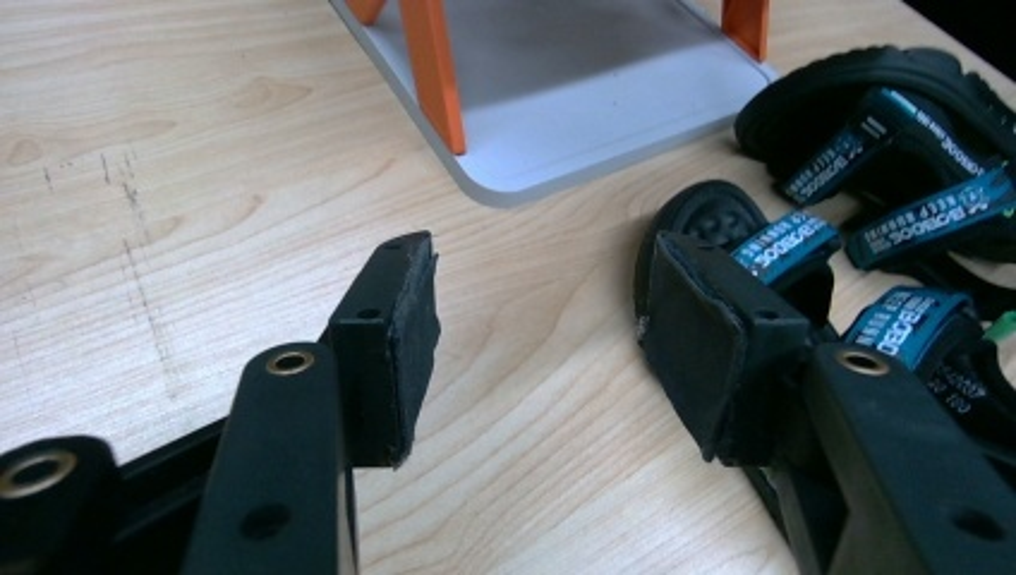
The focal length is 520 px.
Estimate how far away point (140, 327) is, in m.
0.192
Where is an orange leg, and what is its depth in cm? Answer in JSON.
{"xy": [748, 29], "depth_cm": 34.8}
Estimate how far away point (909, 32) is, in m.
0.458
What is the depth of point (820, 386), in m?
0.069
